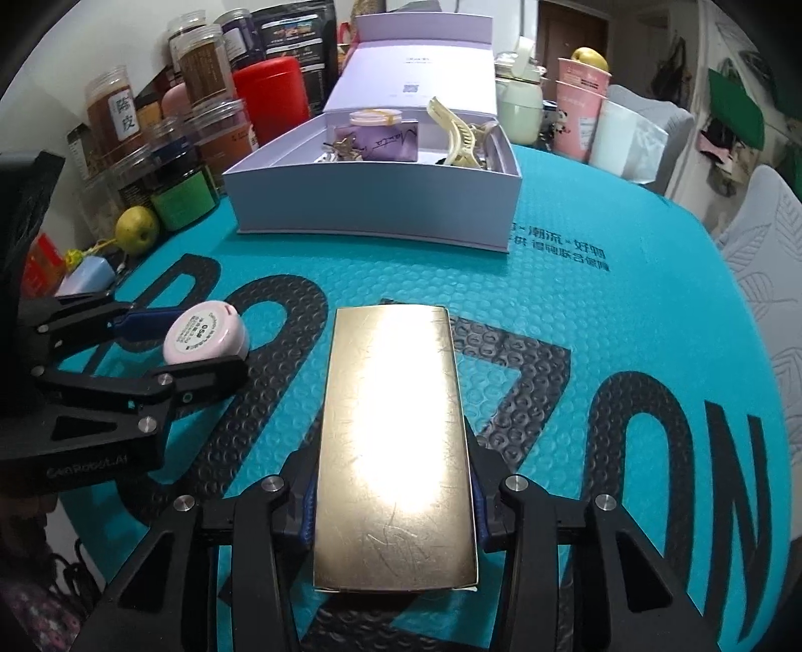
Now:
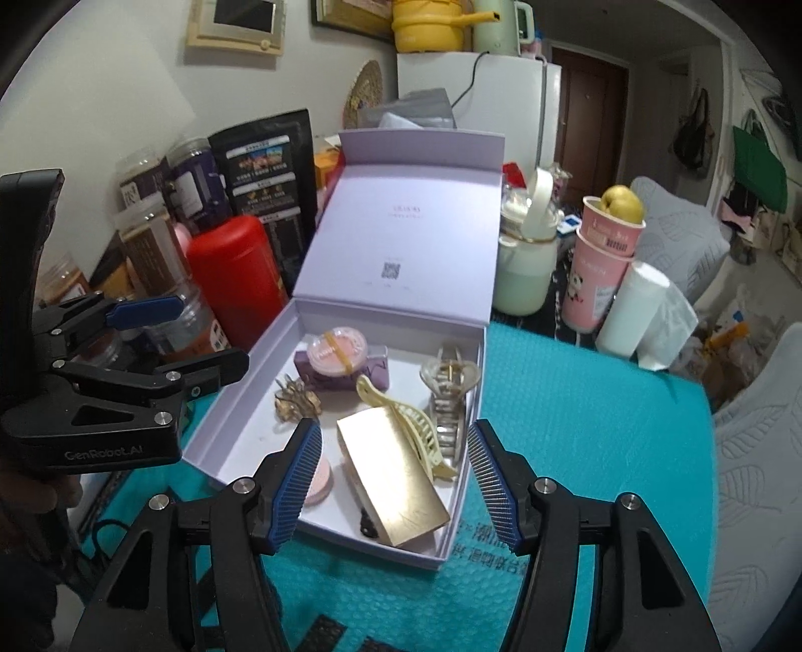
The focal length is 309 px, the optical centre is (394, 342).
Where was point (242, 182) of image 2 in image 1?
[275, 44]
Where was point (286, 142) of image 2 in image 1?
[315, 18]
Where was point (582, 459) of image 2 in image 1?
[601, 209]
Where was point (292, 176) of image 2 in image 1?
[319, 40]
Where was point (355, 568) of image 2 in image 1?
[418, 254]
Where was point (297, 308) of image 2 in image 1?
[327, 120]
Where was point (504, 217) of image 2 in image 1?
[497, 65]
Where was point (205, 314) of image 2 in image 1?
[245, 116]
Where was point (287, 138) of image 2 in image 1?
[316, 16]
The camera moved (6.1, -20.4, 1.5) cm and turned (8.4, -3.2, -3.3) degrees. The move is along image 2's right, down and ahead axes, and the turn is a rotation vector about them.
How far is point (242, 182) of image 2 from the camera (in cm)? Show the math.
In image 1: (275, 44)
Lens distortion: too large to triangulate
Depth by eye ≈ 32.9 cm
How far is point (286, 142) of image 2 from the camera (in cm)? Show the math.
In image 1: (315, 18)
Lens distortion: too large to triangulate
Depth by eye ≈ 32.1 cm
